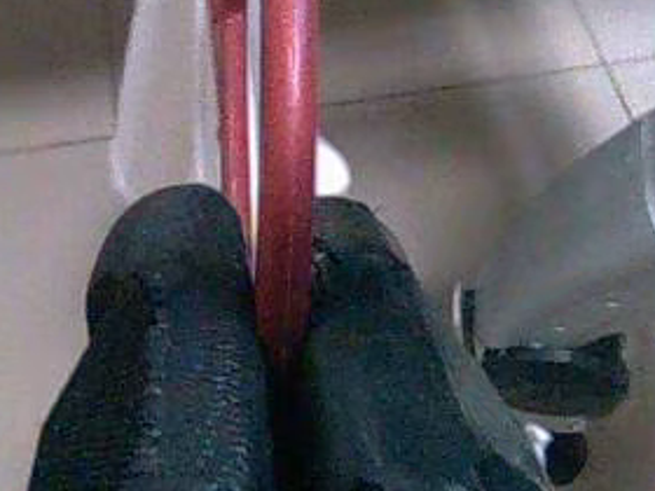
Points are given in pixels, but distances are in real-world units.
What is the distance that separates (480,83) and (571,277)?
0.537 metres

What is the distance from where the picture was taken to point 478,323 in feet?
2.081

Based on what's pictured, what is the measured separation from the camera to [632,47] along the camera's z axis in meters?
1.038

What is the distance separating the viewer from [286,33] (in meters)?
0.072

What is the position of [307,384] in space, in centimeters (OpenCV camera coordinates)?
(-0.2, 1.0, 7.0)

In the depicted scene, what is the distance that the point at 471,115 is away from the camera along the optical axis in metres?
0.997

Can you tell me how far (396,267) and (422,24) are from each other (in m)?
1.005

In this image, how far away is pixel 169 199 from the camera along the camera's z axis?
3.39 inches

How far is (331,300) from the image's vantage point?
0.248 feet

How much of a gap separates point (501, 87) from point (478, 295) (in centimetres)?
43.0

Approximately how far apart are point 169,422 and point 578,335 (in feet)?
1.692

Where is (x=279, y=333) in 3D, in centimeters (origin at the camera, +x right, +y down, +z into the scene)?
(-0.4, 0.7, 7.4)

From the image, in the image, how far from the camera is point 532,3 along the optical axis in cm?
106.5

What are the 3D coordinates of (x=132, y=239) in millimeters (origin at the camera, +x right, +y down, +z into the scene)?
(-17, 0, 80)

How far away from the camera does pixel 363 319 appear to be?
73 millimetres

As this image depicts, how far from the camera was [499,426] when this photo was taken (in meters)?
0.069
